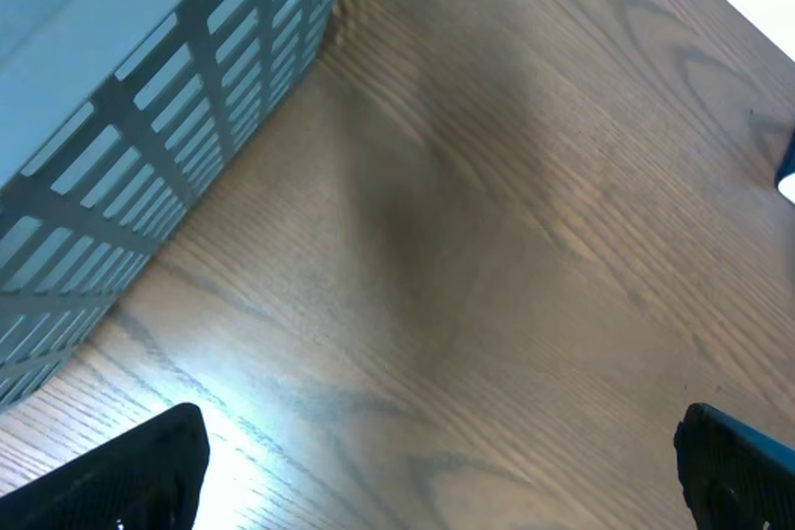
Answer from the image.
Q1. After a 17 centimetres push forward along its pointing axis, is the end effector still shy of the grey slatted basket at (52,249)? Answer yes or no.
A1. No

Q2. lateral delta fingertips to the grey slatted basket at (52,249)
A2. Left 14.5 centimetres

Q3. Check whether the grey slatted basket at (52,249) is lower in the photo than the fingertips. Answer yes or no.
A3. No

